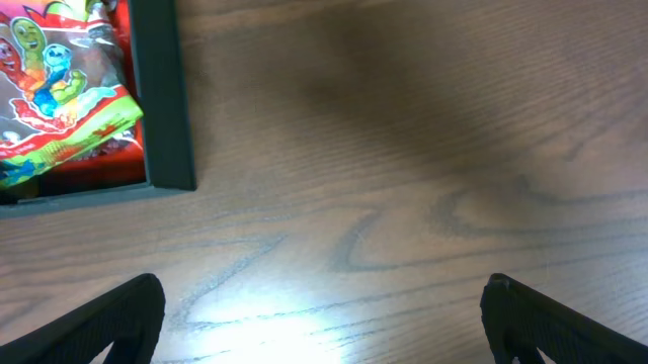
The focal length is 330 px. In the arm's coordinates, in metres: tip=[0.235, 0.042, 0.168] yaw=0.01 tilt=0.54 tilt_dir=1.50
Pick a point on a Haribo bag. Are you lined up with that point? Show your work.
Haribo bag: pixel (68, 105)
Where the gripper would land: (311, 246)
Gap right in the image ≈ -0.141 m
Gap up in the image ≈ 0.086 m
Image right, in the arm's axes = (cos(yaw), sin(yaw)) = (cos(0.01), sin(0.01)) = (1.000, 0.010)
Image up, in the arm's axes = (-sin(yaw), cos(yaw)) = (-0.010, 1.000)
Move = gap right * image right + gap up * image up = -0.141 * (1.000, 0.010) + 0.086 * (-0.010, 1.000) = (-0.142, 0.085) m
Target = tip + move = (0.235, 0.042) + (-0.142, 0.085) = (0.093, 0.127) m
Distance to move = sqrt((-0.142)^2 + 0.085^2) = 0.165 m
Lined up (within 0.02 m)? 0.165 >= 0.02, so no
